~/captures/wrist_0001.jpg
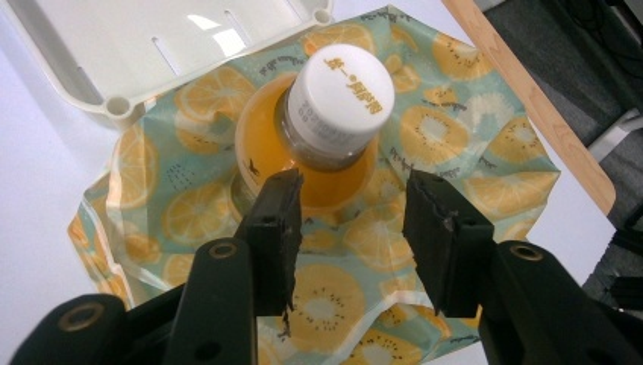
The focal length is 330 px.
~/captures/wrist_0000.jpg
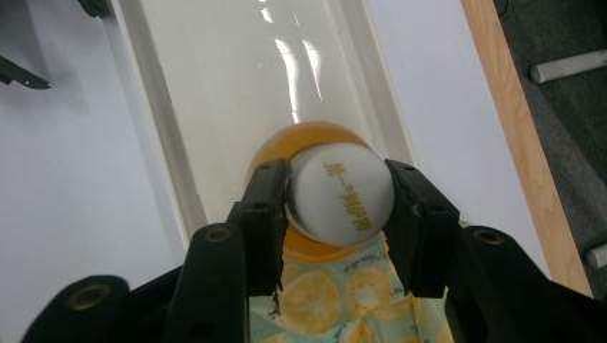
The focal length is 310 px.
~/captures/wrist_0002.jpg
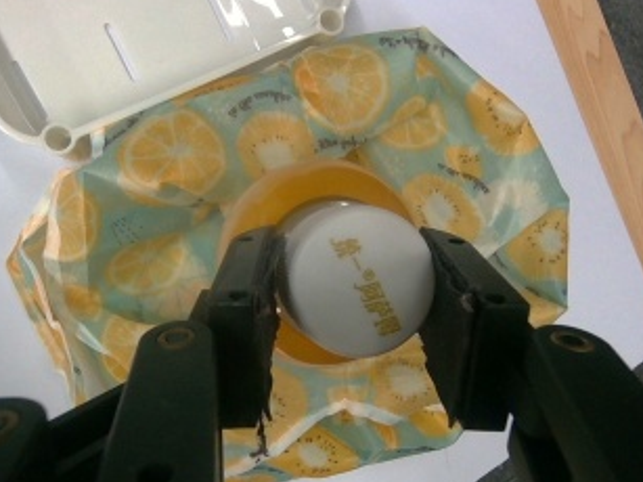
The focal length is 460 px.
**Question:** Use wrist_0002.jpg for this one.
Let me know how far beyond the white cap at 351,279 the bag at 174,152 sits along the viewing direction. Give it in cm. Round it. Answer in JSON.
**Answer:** {"value_cm": 11}

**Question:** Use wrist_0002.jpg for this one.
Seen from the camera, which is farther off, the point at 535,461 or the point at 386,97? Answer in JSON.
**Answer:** {"value": "point at 386,97"}

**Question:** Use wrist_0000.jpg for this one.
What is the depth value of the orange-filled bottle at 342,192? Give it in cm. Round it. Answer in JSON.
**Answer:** {"value_cm": 9}

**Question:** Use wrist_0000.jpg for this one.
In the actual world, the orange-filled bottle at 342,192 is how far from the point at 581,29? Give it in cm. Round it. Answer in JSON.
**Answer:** {"value_cm": 167}

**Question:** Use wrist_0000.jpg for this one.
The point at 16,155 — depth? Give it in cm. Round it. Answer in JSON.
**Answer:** {"value_cm": 24}

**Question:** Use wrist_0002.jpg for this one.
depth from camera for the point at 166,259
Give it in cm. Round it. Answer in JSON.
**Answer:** {"value_cm": 27}

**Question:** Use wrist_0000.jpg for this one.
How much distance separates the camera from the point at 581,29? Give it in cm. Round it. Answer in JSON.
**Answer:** {"value_cm": 122}

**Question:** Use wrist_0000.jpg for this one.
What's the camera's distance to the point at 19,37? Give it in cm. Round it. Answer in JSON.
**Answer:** {"value_cm": 24}

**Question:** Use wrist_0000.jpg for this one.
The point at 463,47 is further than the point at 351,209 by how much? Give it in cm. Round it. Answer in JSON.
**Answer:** {"value_cm": 26}

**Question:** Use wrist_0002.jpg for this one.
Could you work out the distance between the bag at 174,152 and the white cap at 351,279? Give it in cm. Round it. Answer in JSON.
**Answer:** {"value_cm": 14}

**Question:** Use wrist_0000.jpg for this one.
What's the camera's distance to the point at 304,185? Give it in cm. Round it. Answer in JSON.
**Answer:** {"value_cm": 9}

